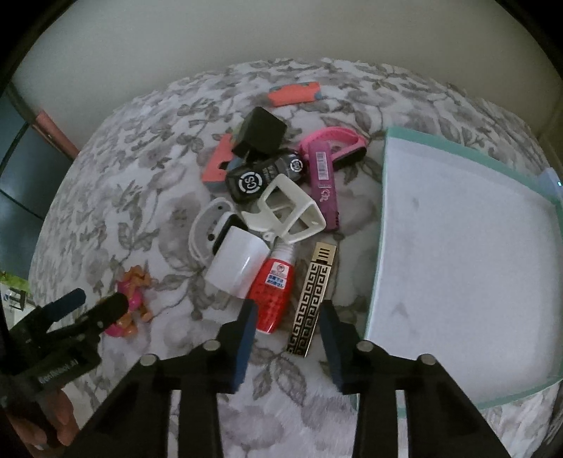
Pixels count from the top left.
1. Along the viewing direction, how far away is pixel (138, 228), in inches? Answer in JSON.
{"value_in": 8.7}
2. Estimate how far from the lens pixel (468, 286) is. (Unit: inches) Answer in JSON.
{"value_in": 5.2}
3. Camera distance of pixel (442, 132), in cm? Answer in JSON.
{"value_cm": 18.7}
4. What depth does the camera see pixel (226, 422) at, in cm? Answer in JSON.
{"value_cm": 13.3}
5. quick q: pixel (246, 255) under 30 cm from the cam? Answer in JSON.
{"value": true}
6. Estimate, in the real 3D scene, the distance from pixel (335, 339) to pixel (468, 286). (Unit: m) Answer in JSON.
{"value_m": 0.141}
